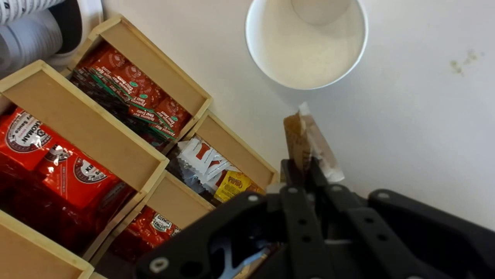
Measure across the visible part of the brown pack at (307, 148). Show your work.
Actual size ~ 2.3 cm
Endpoints: (290, 159), (325, 139)
Size in pixels = sqrt((325 - 290)**2 + (159 - 139)**2) = 40 px
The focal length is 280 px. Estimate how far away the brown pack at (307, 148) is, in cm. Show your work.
Depth = focal length * actual size / size in pixels = 280 * 2.3 / 40 = 16.1 cm
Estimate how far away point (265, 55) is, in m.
0.24
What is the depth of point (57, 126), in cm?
27.8
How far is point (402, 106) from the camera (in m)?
0.34
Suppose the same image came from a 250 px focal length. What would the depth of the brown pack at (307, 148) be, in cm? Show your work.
Depth = focal length * actual size / size in pixels = 250 * 2.3 / 40 = 14.4 cm
